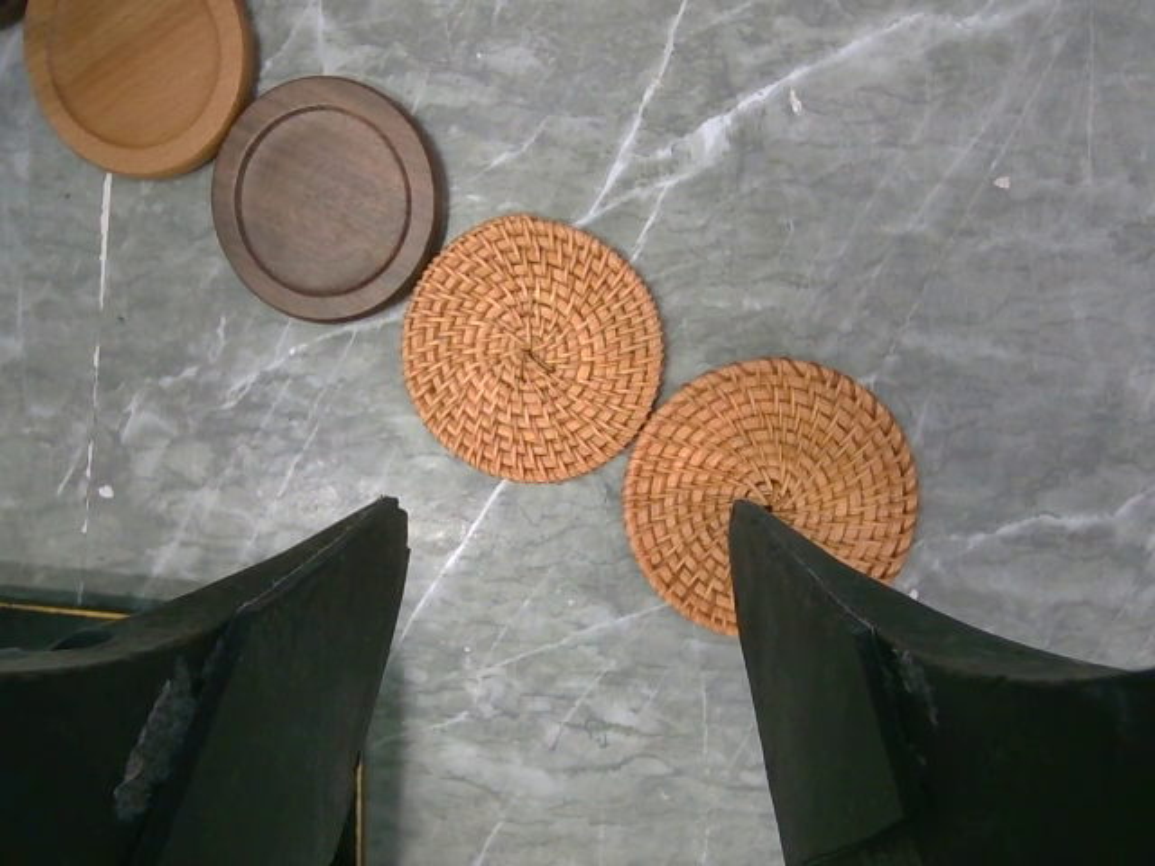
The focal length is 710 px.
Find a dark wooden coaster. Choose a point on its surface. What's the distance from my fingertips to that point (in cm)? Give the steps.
Where the fingertips would meet: at (565, 518), depth ~ 14.9 cm
Dark wooden coaster: at (327, 179), depth ~ 26.3 cm
Ahead = object depth - fingertip depth = 26.3 - 14.9 = 11.4 cm
Right of the fingertips ~ -9.3 cm
Down from the fingertips ~ -11.2 cm
Total distance = sqrt(ahead**2 + right**2 + down**2) = sqrt(11.4**2 + (-9.3)**2 + (-11.2)**2) = 18.5 cm
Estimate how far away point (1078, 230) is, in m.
0.243
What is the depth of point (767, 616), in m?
0.114
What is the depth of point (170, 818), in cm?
6.8
